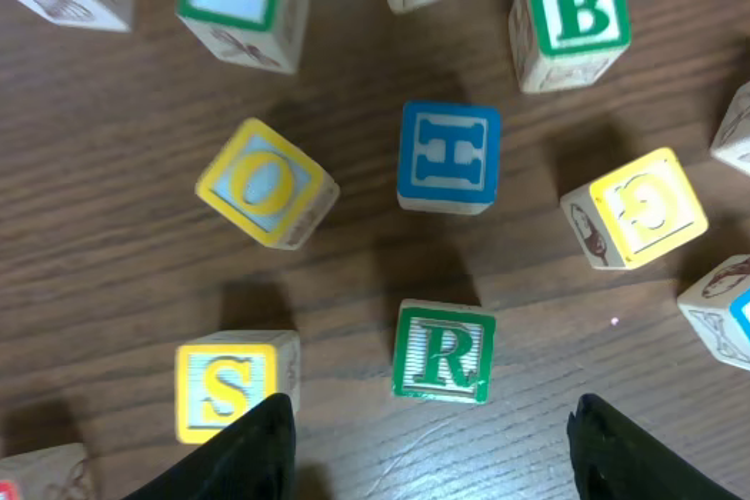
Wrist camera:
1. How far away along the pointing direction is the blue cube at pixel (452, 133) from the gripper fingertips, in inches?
2.9 inches
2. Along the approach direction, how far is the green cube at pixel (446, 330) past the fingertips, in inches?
1.9 inches
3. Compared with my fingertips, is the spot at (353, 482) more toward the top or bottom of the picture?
bottom
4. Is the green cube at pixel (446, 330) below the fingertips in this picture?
no
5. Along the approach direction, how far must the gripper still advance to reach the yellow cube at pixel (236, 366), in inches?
1.6 inches
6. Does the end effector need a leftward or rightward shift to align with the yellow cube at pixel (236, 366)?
left
